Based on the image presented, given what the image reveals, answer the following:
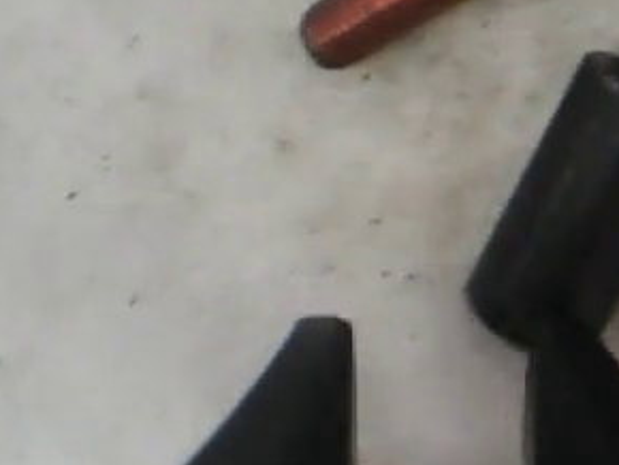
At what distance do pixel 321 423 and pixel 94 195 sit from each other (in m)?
0.076

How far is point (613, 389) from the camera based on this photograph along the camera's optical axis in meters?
0.097

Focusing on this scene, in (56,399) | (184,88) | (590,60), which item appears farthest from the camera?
(56,399)

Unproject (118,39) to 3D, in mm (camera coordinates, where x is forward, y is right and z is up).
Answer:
(151, -27, 27)

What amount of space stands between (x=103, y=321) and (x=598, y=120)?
0.278 feet

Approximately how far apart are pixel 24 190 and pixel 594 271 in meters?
0.088

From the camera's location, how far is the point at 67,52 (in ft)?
0.507

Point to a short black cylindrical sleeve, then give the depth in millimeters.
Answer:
(592,197), 116 millimeters

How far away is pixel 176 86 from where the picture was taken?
15.0 centimetres

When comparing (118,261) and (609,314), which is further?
(118,261)

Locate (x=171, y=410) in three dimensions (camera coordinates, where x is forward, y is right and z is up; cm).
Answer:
(16.5, -2.0, -2.6)

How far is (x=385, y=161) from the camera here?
5.54 inches

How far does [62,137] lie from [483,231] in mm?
64

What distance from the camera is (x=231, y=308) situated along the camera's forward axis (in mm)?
156

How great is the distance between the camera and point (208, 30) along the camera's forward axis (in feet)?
0.477

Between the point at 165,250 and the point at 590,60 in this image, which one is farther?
the point at 165,250

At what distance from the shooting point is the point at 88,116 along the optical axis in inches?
6.15

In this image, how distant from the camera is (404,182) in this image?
14.1cm
